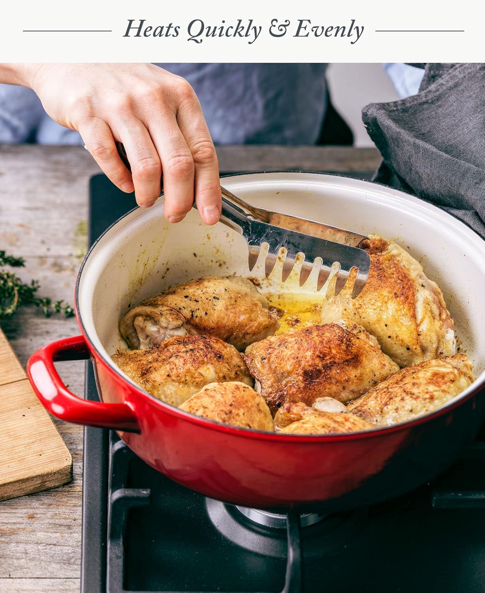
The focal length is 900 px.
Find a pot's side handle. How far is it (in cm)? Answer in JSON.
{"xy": [67, 398], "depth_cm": 49.7}
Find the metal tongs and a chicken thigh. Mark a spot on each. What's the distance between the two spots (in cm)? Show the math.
Metal tongs: pixel (294, 242), depth ≈ 61.5 cm
Chicken thigh: pixel (201, 313), depth ≈ 64.5 cm
Difference in the image plane ≈ 8.1 cm
Depth difference = 64.5 - 61.5 = 3.0 cm
Total distance = √(difference in the image plane² + depth difference²) = √(8.1² + 3.0²) = 8.6 cm
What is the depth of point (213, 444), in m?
0.482
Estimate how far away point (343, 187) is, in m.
0.683
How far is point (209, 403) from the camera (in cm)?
52.0
